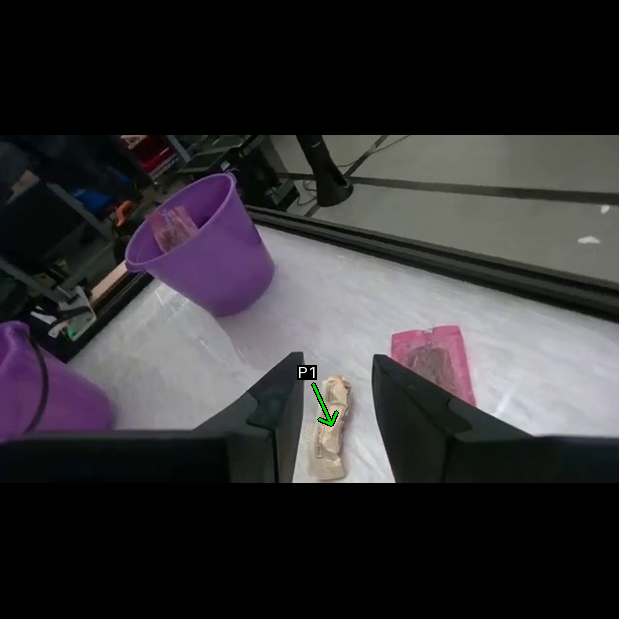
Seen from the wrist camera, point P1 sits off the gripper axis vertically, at 4.2 inches down.
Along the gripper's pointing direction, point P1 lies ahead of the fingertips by 3.7 inches.
